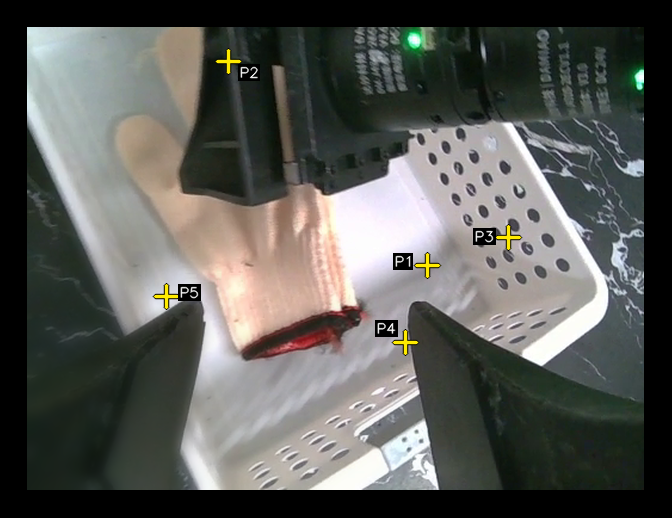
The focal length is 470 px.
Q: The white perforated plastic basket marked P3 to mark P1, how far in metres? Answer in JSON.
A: {"result_m": 0.05}
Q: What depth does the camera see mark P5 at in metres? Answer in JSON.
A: {"result_m": 0.25}
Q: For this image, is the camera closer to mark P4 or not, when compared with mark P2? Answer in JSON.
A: {"result": false}
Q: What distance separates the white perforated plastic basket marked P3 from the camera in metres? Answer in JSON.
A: {"result_m": 0.27}
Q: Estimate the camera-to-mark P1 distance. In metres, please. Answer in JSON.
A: {"result_m": 0.30}
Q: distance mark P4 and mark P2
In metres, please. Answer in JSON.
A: {"result_m": 0.19}
